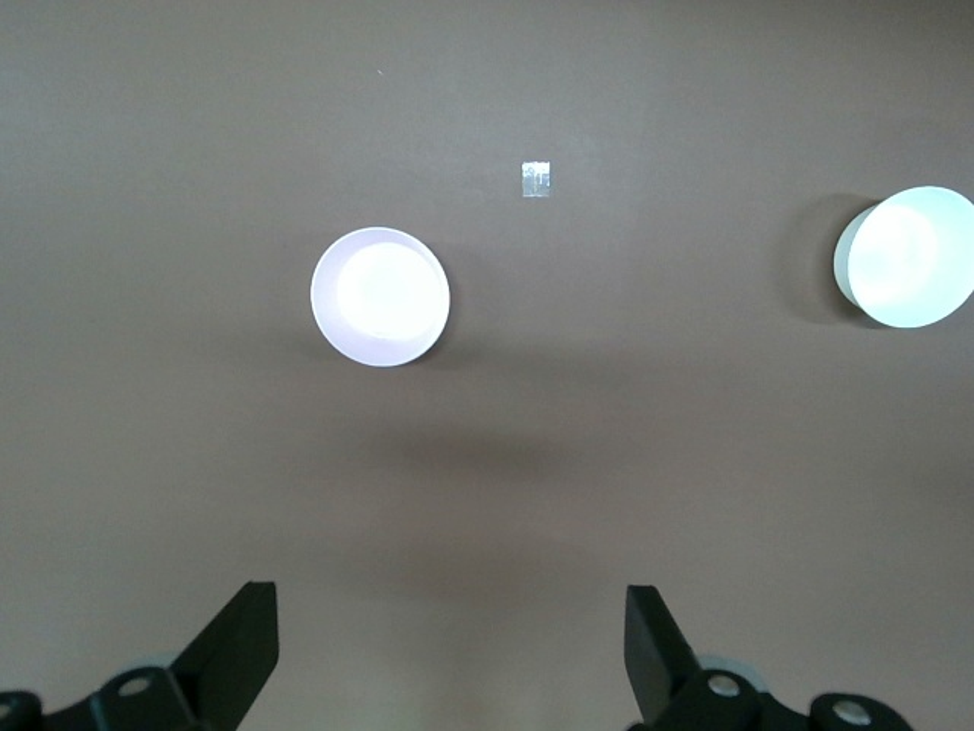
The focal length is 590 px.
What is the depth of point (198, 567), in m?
0.613
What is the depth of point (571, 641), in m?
0.632
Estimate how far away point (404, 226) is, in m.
0.538
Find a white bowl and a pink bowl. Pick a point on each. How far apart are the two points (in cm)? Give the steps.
White bowl: at (906, 256), depth ≈ 53.3 cm
Pink bowl: at (382, 297), depth ≈ 55.0 cm
Difference across the image ≈ 48.1 cm
Depth difference = 55.0 - 53.3 = 1.7 cm
Total distance = sqrt(difference across the image^2 + depth difference^2) = sqrt(48.1^2 + 1.7^2) = 48.1 cm
